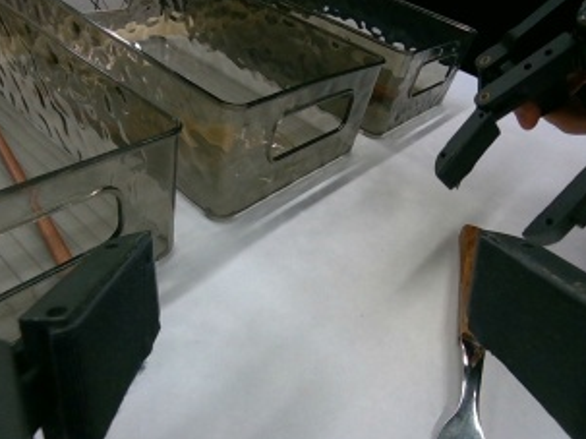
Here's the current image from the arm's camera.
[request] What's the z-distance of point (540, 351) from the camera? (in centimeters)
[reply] 8.0
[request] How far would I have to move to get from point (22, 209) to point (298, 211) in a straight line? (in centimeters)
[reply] 16.6
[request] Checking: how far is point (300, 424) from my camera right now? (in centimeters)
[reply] 17.0
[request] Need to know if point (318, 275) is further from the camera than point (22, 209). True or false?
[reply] true
